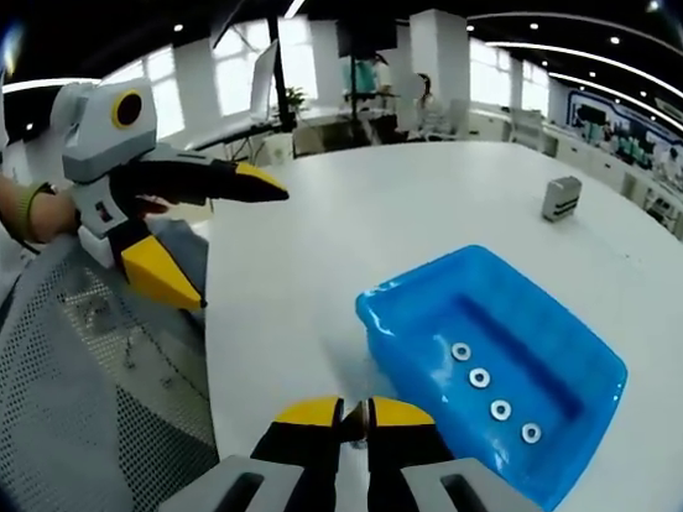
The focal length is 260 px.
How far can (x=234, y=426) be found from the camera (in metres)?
0.140

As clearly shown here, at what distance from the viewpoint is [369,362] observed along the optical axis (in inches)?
6.99

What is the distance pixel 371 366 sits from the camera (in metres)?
0.175

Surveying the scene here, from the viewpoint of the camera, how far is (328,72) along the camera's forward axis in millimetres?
3404

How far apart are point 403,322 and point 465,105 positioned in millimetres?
2476

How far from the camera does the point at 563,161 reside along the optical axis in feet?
5.478

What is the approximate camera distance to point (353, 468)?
0.380ft

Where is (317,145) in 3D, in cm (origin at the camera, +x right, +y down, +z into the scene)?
(-28.3, -127.3, 281.5)

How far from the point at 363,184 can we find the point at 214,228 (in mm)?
267

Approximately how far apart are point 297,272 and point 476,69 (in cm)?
536.6

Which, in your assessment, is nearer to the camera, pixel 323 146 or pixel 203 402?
pixel 203 402

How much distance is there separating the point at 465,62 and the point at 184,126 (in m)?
4.254

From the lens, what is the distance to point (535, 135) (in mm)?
1893

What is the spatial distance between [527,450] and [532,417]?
25 mm

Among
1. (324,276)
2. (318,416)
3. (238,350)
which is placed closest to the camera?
(318,416)

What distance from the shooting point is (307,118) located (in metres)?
1.804

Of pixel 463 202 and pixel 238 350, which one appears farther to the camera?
pixel 463 202

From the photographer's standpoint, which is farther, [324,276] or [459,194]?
[459,194]

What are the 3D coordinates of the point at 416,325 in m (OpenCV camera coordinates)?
(0.058, 0.055, 0.194)

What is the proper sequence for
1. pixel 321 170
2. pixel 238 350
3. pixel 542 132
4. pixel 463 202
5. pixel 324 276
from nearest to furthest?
1. pixel 238 350
2. pixel 324 276
3. pixel 463 202
4. pixel 321 170
5. pixel 542 132

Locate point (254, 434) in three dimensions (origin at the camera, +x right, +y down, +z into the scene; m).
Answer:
(-0.059, 0.116, 0.136)

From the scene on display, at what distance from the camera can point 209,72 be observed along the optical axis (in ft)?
9.108

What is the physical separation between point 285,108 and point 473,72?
15.554ft
